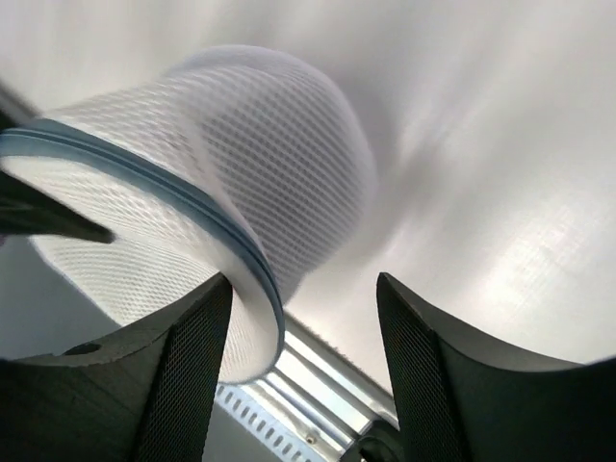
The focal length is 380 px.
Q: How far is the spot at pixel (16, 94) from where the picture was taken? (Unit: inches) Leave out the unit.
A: 15.5
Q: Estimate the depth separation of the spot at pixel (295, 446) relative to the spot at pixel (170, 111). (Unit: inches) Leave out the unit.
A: 9.0
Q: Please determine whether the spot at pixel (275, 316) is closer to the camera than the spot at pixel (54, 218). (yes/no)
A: yes
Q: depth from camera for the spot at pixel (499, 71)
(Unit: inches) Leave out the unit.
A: 8.9
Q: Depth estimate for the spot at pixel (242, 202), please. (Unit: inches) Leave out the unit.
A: 5.8
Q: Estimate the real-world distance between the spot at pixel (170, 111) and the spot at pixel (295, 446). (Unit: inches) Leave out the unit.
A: 13.4
